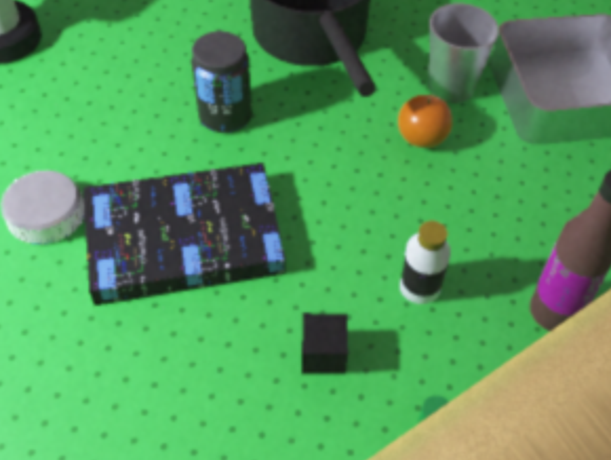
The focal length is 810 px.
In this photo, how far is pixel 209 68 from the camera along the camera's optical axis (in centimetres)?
96.1

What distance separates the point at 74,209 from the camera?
939 millimetres

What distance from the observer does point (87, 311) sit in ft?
2.953

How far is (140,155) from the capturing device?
1029mm

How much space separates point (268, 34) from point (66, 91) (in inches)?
10.77

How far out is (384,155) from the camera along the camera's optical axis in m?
1.036

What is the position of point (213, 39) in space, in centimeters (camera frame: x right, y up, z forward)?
(-10.8, 22.8, 98.3)

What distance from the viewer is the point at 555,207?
989 millimetres

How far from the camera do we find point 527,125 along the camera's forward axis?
103.1 cm

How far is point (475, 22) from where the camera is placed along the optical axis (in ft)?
3.472

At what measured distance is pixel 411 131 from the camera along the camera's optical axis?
1.005 metres

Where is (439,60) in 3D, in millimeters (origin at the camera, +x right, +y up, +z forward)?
(173, 219, 1036)

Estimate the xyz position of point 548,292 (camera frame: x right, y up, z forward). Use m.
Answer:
(0.258, -0.066, 0.846)
